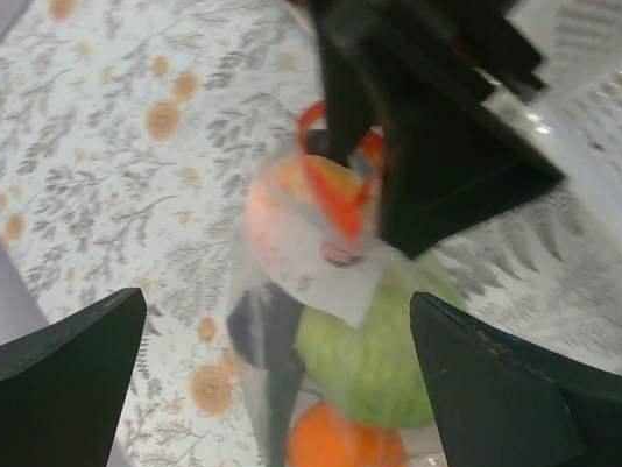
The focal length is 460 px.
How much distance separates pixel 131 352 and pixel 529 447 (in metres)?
0.109

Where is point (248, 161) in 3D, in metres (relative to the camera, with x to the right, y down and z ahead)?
(-0.057, -0.066, 0.418)

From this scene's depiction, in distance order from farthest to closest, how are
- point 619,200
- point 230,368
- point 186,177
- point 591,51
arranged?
point 186,177 > point 230,368 > point 591,51 > point 619,200

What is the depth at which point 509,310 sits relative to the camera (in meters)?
0.347

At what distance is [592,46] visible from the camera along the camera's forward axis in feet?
1.039

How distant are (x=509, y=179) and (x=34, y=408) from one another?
0.162 meters

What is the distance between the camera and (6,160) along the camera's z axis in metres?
0.508

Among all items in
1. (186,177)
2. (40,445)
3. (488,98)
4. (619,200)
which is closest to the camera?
(40,445)

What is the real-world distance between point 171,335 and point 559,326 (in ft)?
1.073

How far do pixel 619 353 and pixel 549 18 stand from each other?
0.743 ft

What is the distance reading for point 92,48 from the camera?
1.573ft

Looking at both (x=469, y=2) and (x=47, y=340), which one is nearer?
(x=47, y=340)

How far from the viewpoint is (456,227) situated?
19.1cm

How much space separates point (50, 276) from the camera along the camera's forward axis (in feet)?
1.566

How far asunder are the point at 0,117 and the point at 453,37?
551mm

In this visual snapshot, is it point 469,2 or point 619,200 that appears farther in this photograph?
point 619,200

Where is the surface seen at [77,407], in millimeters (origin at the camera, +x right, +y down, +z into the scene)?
(-53, 40, 99)

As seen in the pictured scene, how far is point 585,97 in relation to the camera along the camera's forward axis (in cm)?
34.2

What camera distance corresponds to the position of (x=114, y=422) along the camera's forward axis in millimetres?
122

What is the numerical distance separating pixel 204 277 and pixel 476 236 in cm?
23.9

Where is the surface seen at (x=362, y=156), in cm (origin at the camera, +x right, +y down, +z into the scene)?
(2.9, -4.4, 26.4)

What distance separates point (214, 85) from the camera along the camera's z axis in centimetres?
43.3

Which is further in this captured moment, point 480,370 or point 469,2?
point 469,2
